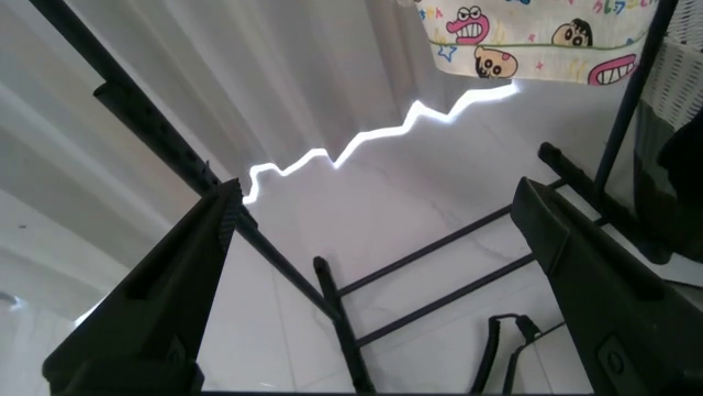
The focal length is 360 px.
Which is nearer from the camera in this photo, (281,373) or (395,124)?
(281,373)

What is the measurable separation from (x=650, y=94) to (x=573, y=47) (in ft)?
1.328

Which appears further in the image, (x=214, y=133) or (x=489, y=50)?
(x=214, y=133)

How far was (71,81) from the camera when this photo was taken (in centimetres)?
83.0

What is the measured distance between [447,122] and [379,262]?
0.524 metres

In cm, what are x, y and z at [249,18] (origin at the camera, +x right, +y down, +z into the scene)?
(-22.8, -42.7, 82.8)

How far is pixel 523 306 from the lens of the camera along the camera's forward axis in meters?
0.811

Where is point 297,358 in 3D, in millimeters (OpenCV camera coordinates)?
(-122, 375, 859)

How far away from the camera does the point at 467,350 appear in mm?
782

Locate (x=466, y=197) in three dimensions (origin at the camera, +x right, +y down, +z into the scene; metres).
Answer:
(0.334, -0.012, 1.013)

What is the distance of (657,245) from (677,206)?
0.444 feet

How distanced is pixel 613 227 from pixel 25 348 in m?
1.732

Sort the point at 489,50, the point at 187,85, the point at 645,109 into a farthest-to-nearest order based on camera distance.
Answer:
1. the point at 187,85
2. the point at 645,109
3. the point at 489,50

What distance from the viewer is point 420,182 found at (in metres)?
1.081

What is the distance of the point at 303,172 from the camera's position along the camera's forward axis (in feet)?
3.979

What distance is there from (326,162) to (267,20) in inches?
19.18

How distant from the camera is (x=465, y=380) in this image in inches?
29.40

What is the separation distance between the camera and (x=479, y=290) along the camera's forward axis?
85.0 cm

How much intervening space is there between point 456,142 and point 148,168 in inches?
37.24

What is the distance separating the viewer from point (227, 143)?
107.3 cm

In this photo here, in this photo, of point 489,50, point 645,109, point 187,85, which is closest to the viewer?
point 489,50

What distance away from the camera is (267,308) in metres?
0.975

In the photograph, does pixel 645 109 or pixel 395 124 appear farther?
pixel 395 124
